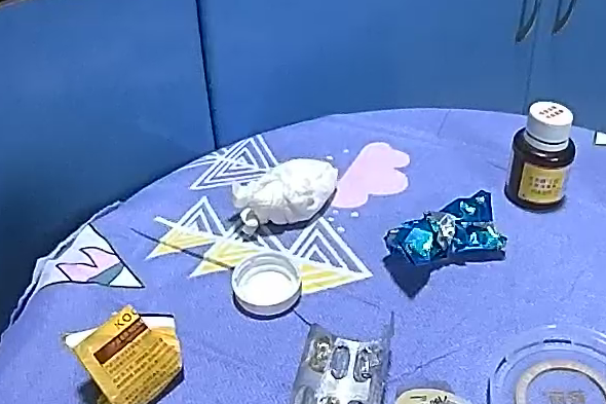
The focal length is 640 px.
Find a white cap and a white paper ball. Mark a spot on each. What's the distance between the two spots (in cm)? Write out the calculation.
White cap: pixel (267, 283), depth ≈ 36.1 cm
White paper ball: pixel (286, 195), depth ≈ 39.2 cm
Offset across the image ≈ 5.4 cm
Depth offset = 39.2 − 36.1 = 3.1 cm
Straight-line distance = √(offset across the image² + depth offset²) = √(5.4² + 3.1²) = 6.2 cm
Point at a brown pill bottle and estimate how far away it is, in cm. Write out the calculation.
Pixel: (542, 170)
Opposite edges: (538, 208), (548, 100)
Size in pixels = √((548 − 538)² + (208 − 100)²) = 108 px
Actual size ≈ 7.4 cm
Depth = focal length × actual size ÷ size in pixels = 640 × 7.4 ÷ 108 = 43.9 cm
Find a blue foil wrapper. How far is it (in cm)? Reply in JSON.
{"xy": [445, 242], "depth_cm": 37.7}
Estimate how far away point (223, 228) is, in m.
0.402
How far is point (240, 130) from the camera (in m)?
0.554
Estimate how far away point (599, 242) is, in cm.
41.2
